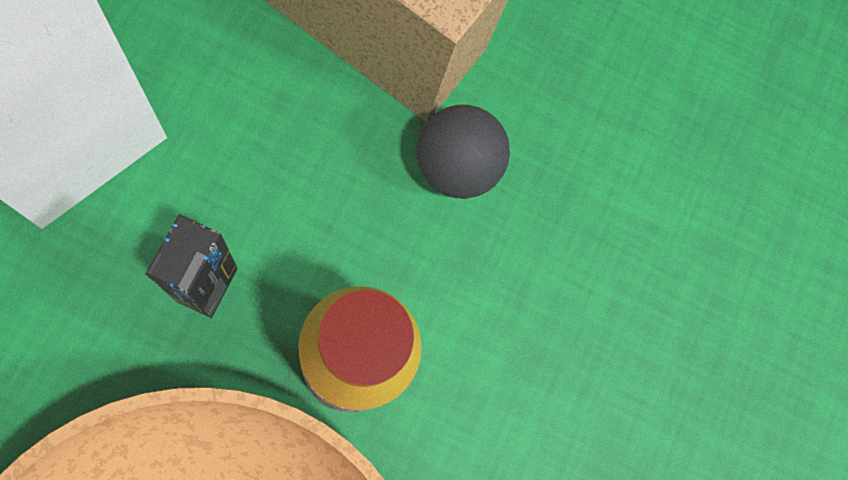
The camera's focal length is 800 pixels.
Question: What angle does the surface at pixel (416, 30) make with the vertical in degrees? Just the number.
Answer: 0

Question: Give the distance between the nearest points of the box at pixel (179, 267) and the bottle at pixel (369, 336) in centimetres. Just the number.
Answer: 4.2

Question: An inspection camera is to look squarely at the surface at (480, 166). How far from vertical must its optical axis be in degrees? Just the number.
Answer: 38

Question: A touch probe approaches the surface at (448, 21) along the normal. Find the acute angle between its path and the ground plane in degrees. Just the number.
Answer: 90

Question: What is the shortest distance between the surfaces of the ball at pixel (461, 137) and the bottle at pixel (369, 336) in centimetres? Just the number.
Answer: 6.3

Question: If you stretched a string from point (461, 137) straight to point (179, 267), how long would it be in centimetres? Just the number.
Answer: 13.0

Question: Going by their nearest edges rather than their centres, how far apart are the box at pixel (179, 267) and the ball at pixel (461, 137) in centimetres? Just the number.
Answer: 9.1

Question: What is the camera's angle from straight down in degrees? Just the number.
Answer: 15

